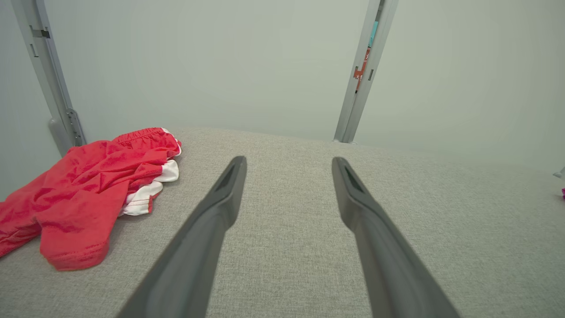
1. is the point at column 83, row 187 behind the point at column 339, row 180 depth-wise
Yes.
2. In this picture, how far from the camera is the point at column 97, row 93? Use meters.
~0.738 m.
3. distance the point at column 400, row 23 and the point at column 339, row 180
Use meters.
~0.733 m.
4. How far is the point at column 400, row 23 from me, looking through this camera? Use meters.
~0.621 m.
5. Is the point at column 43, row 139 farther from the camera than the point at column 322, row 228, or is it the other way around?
The point at column 43, row 139.
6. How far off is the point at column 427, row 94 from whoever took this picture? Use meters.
~0.717 m.
